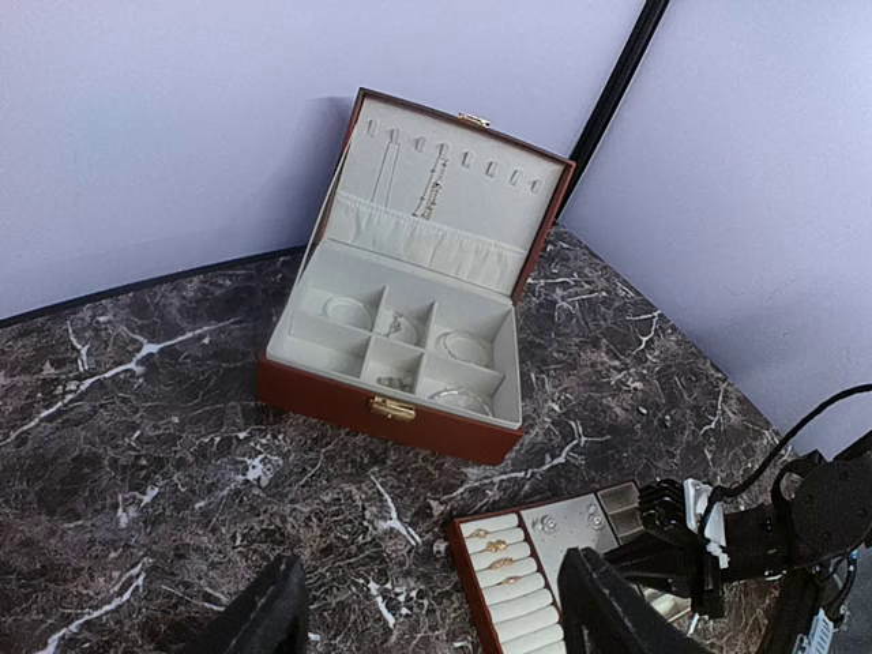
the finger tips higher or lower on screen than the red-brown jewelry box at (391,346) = lower
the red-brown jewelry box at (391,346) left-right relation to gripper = left
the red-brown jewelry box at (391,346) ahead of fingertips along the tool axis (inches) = 13.4
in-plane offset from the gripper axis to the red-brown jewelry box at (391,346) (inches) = left: 1.4 / down: 4.4
